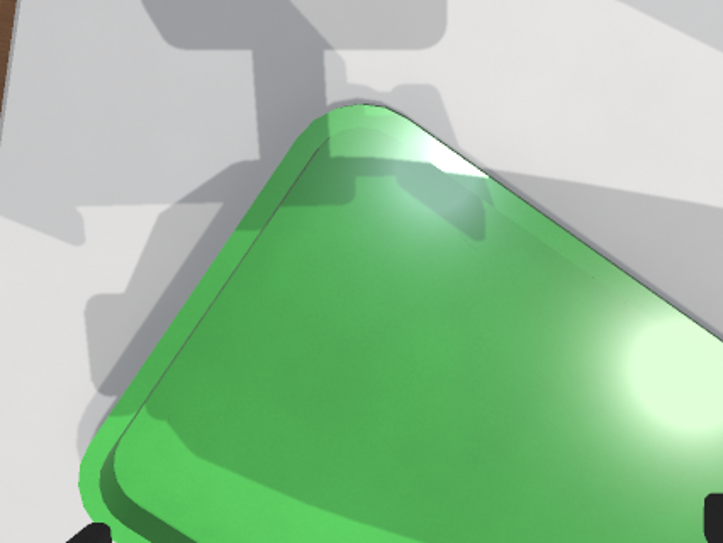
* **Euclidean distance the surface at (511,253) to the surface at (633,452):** 2.7 inches
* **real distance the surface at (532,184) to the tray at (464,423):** 2.8 inches
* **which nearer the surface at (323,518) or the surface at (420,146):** The surface at (420,146)
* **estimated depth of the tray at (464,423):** 9.7 inches
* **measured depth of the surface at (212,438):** 9.9 inches
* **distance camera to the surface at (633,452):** 9.6 inches
